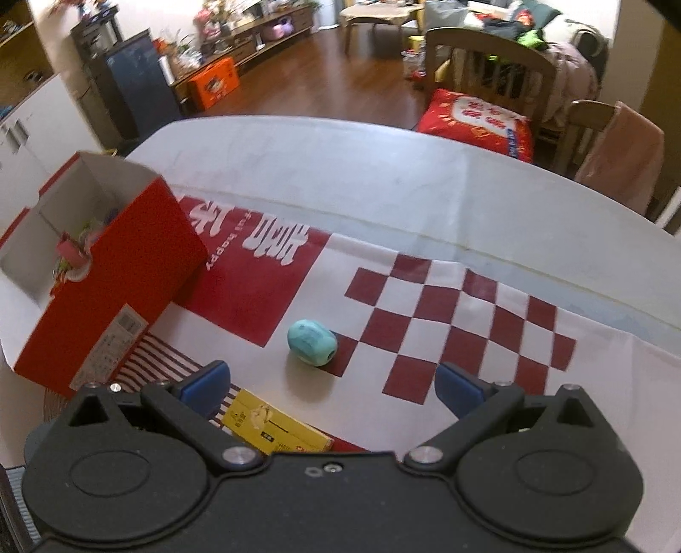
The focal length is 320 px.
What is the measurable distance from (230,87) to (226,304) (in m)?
2.794

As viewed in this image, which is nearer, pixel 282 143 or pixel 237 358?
pixel 237 358

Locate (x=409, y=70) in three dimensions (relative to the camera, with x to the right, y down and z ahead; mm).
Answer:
(595, -1740, 2010)

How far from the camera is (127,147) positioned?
1779 millimetres

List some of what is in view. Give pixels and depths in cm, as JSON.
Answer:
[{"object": "red open box", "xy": [111, 272], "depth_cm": 21.2}, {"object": "yellow carton", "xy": [277, 430], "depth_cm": 18.8}]

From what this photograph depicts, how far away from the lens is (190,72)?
1911mm

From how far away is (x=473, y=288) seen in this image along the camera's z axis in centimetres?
24.7

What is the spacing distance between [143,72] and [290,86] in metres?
1.191

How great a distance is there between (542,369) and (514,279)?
88mm

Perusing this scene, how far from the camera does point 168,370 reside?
0.812ft

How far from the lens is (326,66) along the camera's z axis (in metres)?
2.396

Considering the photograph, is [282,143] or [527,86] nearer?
[282,143]

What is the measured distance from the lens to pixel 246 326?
0.866ft

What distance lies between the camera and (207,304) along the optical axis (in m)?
0.280

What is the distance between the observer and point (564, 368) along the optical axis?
21.0 centimetres

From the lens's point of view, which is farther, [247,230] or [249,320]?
[247,230]

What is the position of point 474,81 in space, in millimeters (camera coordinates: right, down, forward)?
(681, -1016, 1180)

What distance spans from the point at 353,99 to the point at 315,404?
2.245 meters
